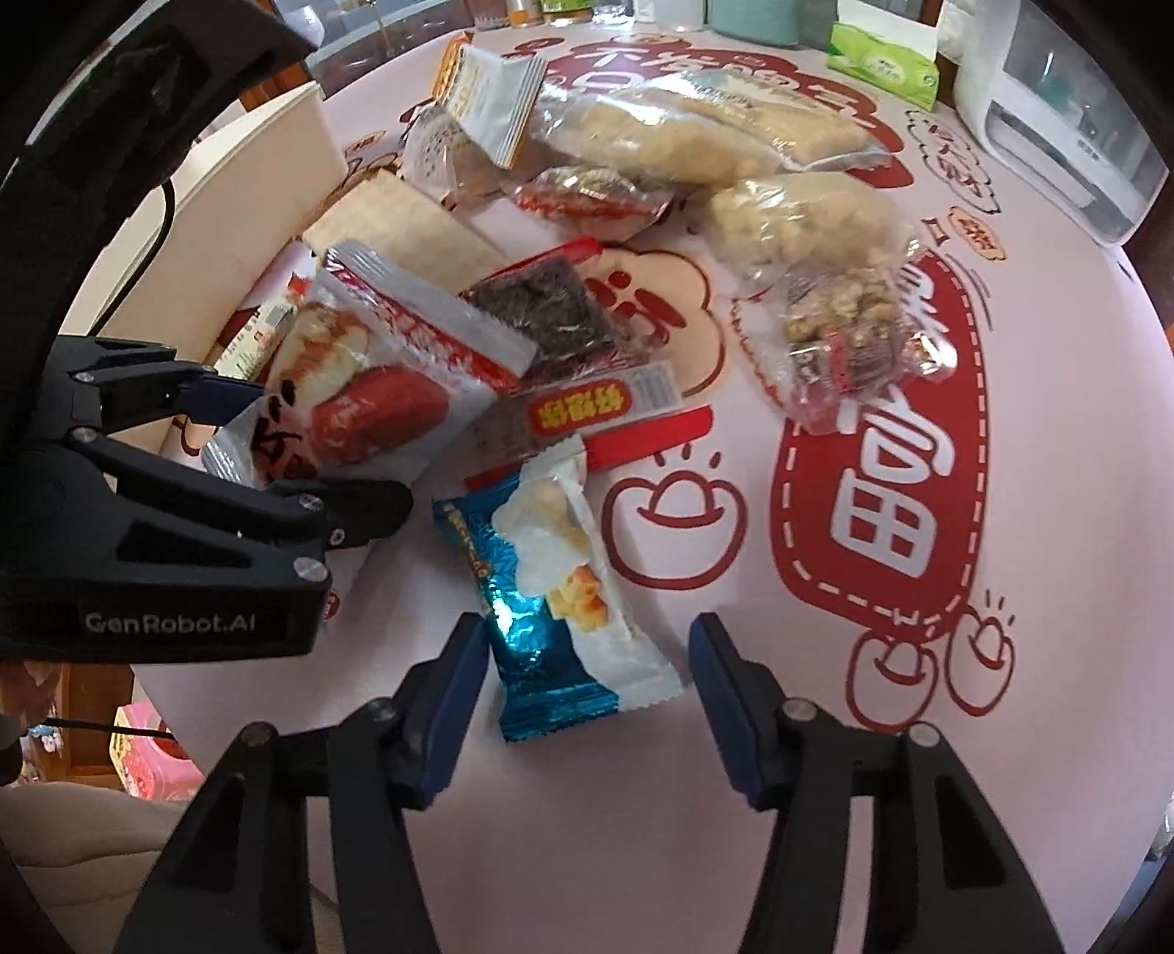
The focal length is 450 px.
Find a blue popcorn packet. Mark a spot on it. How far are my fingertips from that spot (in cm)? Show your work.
Where the fingertips would meet: pixel (592, 628), depth ≈ 12.9 cm
Blue popcorn packet: pixel (572, 657), depth ≈ 10.9 cm
Ahead = object depth − fingertip depth = 10.9 − 12.9 = -2.0 cm
Right of the fingertips ≈ -0.5 cm
Down from the fingertips ≈ 0.2 cm
Straight-line distance = √(ahead² + right² + down²) = √((-2.0)² + (-0.5)² + 0.2²) = 2.1 cm
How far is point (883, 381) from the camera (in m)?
0.131
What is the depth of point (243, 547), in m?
0.065
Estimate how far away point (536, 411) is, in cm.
13.5
